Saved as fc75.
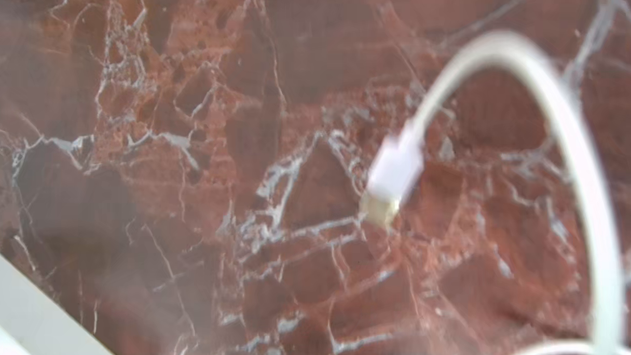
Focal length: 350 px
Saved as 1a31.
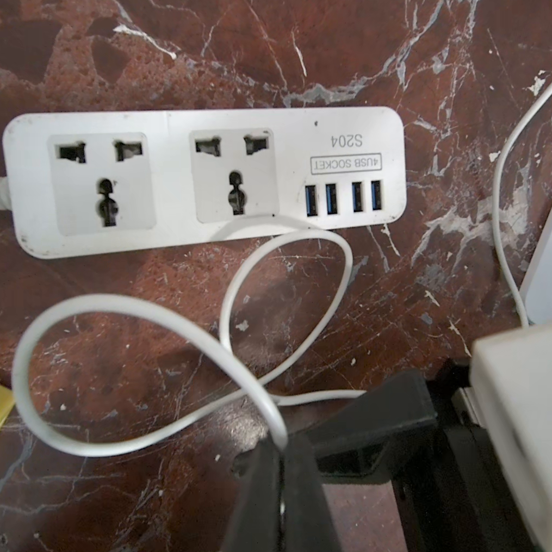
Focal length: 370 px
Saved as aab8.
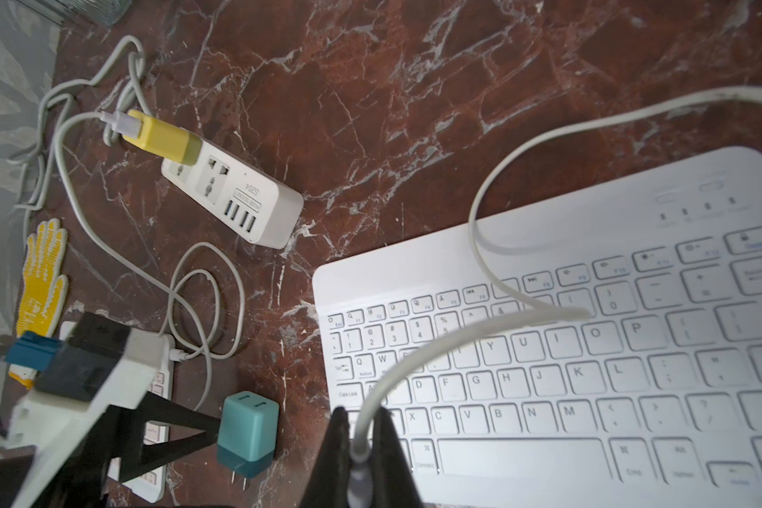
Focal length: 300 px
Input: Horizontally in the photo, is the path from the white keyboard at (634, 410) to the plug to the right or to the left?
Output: left
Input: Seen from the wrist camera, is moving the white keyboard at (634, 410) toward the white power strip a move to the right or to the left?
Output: left
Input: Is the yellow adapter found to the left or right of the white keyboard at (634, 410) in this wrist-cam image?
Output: left
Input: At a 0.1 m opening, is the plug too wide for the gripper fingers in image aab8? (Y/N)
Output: N
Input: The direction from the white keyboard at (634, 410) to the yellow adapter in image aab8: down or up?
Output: up
